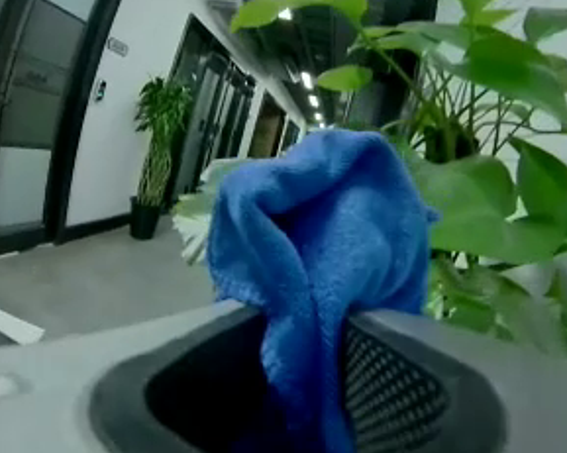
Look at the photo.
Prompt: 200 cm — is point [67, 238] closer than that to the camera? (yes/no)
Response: no

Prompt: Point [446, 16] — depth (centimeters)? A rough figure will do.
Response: 133 cm

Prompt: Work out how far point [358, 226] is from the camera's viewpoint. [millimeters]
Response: 105 mm

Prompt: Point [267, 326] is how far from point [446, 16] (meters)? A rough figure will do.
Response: 2.01 m

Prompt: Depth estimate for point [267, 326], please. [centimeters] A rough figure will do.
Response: 11 cm

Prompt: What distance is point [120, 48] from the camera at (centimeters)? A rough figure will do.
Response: 223 cm

